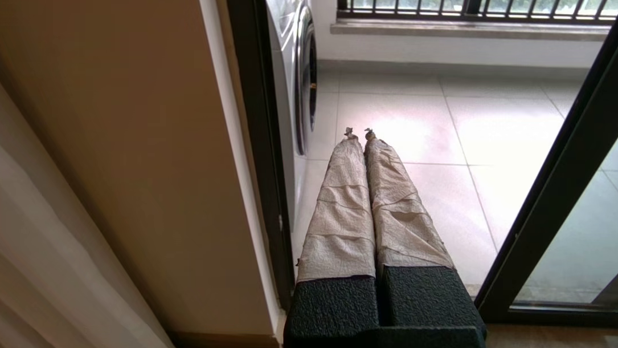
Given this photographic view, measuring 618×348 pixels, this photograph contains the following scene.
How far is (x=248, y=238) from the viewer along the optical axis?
71.1cm

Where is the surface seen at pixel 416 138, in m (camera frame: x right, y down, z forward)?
(0.529, -0.171, 1.809)

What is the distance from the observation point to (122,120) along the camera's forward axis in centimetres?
54.2

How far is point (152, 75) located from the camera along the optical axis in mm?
488

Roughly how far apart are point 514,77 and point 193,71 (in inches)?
86.29

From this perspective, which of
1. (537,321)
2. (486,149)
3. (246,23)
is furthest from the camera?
(486,149)

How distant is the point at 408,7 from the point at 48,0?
2094 mm

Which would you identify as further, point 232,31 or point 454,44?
point 454,44

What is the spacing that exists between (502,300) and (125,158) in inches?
39.16

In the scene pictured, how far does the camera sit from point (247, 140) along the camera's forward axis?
65.5 cm

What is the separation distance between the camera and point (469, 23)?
209.6 centimetres

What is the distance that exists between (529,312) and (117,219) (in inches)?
43.65

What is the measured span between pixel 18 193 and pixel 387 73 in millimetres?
2020

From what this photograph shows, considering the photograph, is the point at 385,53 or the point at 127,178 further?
the point at 385,53

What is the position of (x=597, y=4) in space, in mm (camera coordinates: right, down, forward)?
(1646, -966, 2014)

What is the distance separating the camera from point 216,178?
23.97 inches

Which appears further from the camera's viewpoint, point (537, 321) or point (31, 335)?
point (537, 321)

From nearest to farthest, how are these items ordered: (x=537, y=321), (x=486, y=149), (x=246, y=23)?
1. (x=246, y=23)
2. (x=537, y=321)
3. (x=486, y=149)

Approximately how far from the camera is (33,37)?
18.40 inches

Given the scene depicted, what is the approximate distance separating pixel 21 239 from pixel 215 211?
0.269 meters

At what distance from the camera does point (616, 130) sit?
23.92 inches

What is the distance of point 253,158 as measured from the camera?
689mm

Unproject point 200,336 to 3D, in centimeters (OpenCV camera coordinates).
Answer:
(-28.4, 42.8, 100.3)
